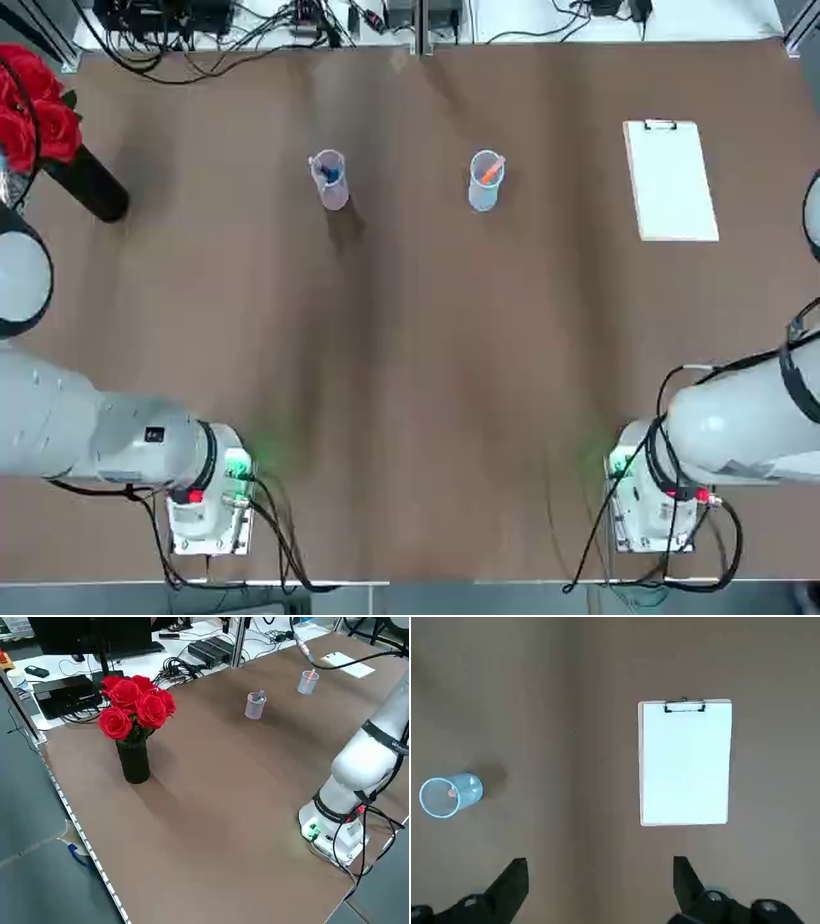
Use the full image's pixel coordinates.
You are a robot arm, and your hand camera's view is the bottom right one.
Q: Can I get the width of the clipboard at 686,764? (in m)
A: 0.222 m
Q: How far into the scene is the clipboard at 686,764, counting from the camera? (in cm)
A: 60.9 cm
